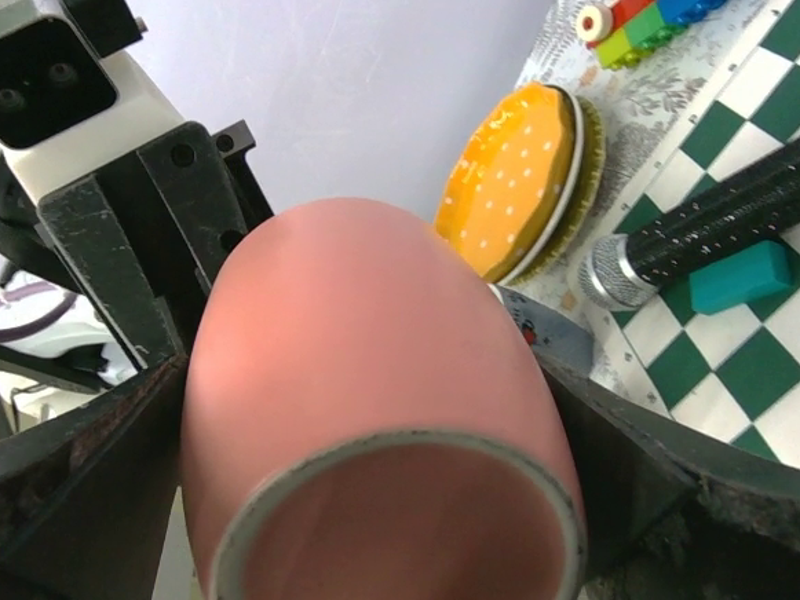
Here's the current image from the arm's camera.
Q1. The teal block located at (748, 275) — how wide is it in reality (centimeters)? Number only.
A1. 3

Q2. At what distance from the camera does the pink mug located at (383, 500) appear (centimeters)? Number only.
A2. 9

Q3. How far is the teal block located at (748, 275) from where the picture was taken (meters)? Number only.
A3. 0.32

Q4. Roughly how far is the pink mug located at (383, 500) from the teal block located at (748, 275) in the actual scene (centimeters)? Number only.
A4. 31

